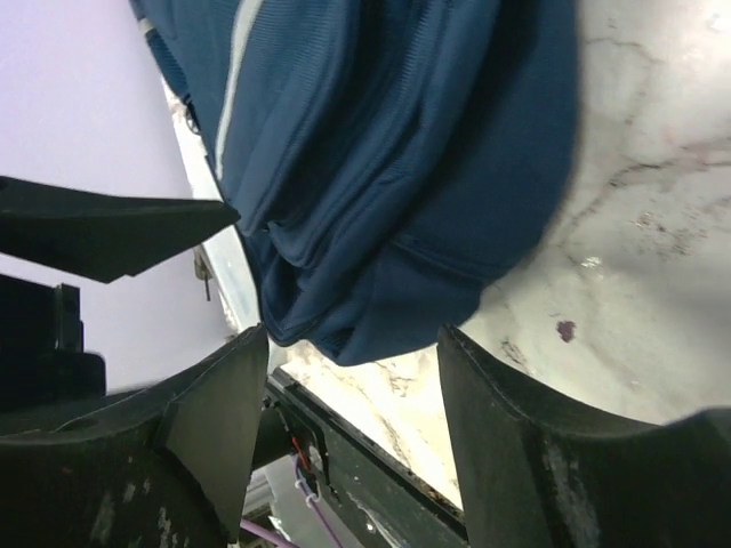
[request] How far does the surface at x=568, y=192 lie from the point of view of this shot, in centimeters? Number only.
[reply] 15.4
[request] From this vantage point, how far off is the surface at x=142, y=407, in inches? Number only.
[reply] 3.2
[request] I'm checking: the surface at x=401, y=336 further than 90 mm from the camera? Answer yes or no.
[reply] Yes
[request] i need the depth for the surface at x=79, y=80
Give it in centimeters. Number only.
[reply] 64.2
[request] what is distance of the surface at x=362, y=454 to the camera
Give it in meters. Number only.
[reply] 0.396
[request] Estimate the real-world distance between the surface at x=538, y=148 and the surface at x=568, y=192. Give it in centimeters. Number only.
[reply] 1.9
